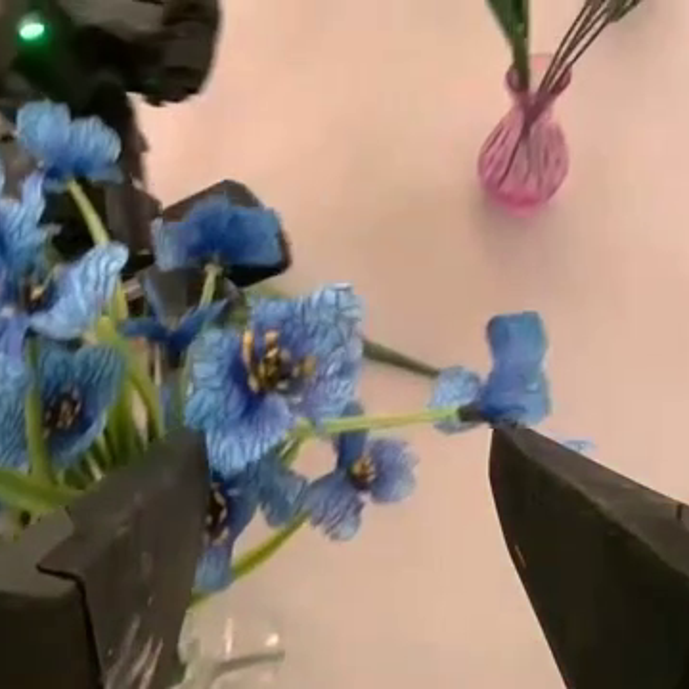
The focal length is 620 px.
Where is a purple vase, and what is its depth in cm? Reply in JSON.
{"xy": [525, 154], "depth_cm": 42.3}
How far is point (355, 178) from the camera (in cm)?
51.1
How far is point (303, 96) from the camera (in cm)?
56.5
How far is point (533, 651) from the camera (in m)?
0.340
